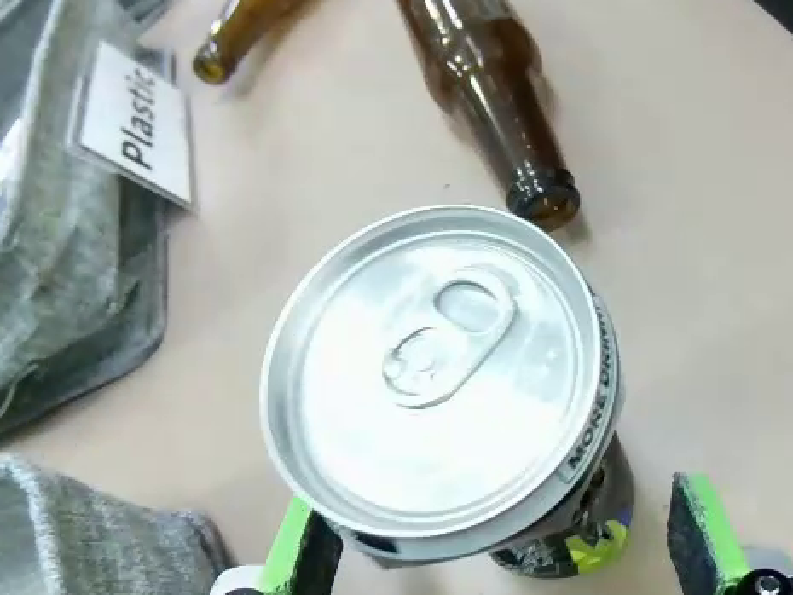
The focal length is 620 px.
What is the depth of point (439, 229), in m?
0.103
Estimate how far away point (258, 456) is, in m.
0.235
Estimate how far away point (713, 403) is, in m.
0.208
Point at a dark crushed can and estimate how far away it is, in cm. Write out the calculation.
Position in the image: (444, 396)
Edge pixels: (447, 207), (447, 558)
Apparent size = 558 - 207 = 351 px
Actual size ≈ 5.6 cm
Depth = focal length · actual size / apparent size = 620 · 5.6 / 351 = 9.9 cm
